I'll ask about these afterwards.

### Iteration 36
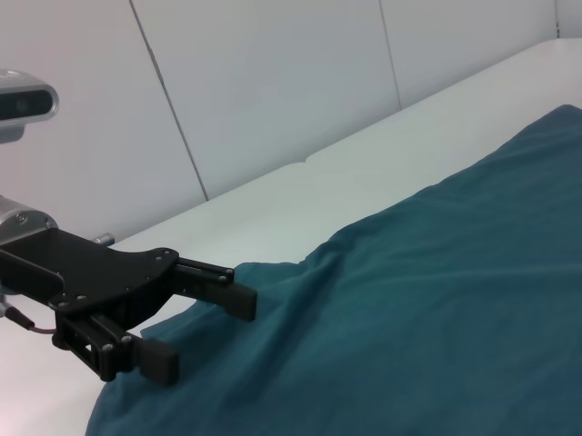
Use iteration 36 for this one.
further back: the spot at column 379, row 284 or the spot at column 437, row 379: The spot at column 379, row 284.

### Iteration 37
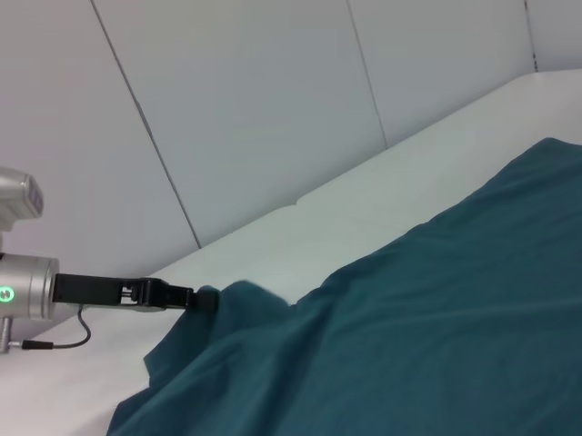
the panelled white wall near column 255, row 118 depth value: 84.2 cm.

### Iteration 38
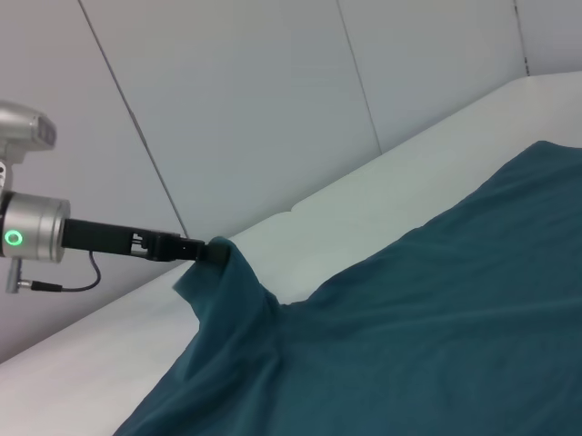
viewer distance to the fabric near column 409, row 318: 47.3 cm.
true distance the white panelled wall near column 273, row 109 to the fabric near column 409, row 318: 48.2 cm.
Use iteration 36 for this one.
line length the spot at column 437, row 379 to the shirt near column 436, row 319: 6.2 cm.
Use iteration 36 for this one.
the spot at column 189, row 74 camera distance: 77.5 cm.
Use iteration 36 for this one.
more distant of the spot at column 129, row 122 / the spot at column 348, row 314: The spot at column 129, row 122.
